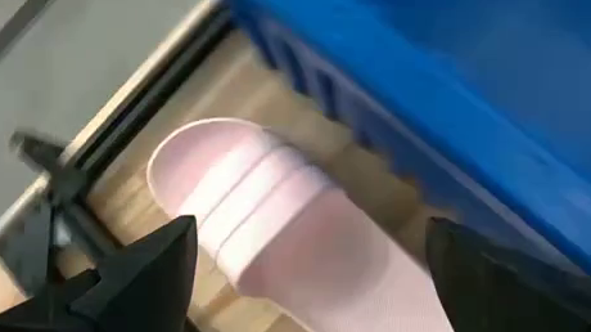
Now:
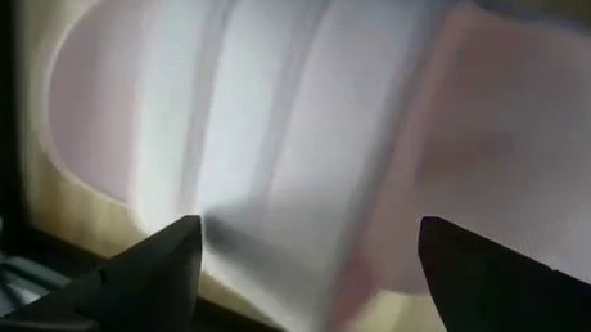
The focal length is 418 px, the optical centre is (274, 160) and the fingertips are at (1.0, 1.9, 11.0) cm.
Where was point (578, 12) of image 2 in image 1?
[382, 218]
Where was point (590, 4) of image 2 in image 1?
[387, 218]
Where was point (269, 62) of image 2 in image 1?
[266, 185]
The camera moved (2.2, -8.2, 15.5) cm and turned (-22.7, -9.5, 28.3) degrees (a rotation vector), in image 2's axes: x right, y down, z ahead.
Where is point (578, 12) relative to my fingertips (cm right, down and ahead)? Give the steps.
In image 1: (382, 218)
Lens distortion: small
Corrected for the turn = (382, 218) rotated by (22.7, 9.5, -28.3) degrees = (439, -30)
Disparity in x = 439 - 578 = -139 px
Pixels from centre = 439 - 274 = 165 px
Depth = (focal length · move right - pixels from centre · move ahead) / disparity = (418 · 2.2 - 165 · 15.5) / (-139) = (919.6 - 2557.5) / (-139) = -1637.9 / (-139) = 11.8 cm
Right of the camera ≈ 8.7 cm
Down from the camera ≈ -4.3 cm
From the fingertips = (right, down, depth) - fingertips = (8.7, -4.3, 11.8) - (1.0, 1.9, 11.0) = (7.7, -6.2, 0.8) cm
Between the fingers? no
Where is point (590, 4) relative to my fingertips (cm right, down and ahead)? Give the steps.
In image 1: (387, 218)
Lens distortion: small
Corrected for the turn = (387, 218) rotated by (22.7, 9.5, -28.3) degrees = (445, -33)
Disparity in x = 445 - 590 = -145 px
Pixels from centre = 445 - 274 = 171 px
Depth = (focal length · move right - pixels from centre · move ahead) / disparity = (418 · 2.2 - 171 · 15.5) / (-145) = (919.6 - 2650.5) / (-145) = -1730.9 / (-145) = 11.9 cm
Right of the camera = (x - centre x) · depth / focal length = (590 - 274) · 11.9 / 418 = 9.0 cm
Down from the camera = (y - centre y) · depth / focal length = (4 - 160) · 11.9 / 418 = -4.4 cm
From the fingertips = (right, down, depth) - fingertips = (9.0, -4.4, 11.9) - (1.0, 1.9, 11.0) = (8.0, -6.3, 0.9) cm
Between the fingers? no
